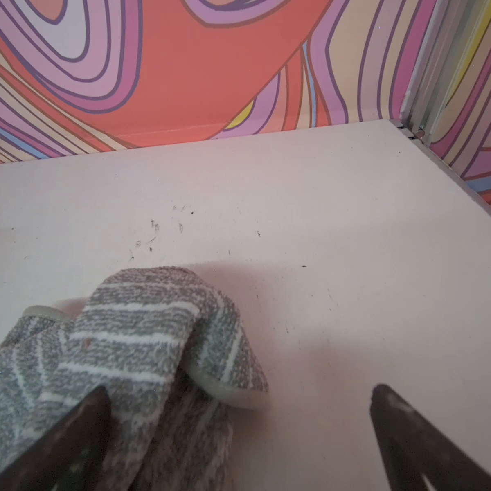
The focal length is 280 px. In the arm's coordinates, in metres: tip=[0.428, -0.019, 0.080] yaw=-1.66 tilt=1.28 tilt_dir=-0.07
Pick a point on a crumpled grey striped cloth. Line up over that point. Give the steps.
Crumpled grey striped cloth: at (135, 348)
Where the gripper would land: (246, 453)
Offset right in the picture ≈ -0.040 m
Offset up in the picture ≈ 0.017 m
Picture right, in the arm's axes = (cos(yaw), sin(yaw)) = (cos(-1.66), sin(-1.66)) = (-0.089, -0.996)
Picture up, in the arm's axes = (-sin(yaw), cos(yaw)) = (0.996, -0.089)
Move = offset right × picture right + offset up × picture up = -0.040 × (-0.089, -0.996) + 0.017 × (0.996, -0.089) = (0.020, 0.038) m
Goal = tip + move = (0.428, -0.019) + (0.020, 0.038) = (0.448, 0.019) m
Distance to move = √(0.020² + 0.038²) = 0.043 m
Lined up before moving (within 0.02 m)? 0.043 ≥ 0.02, so no
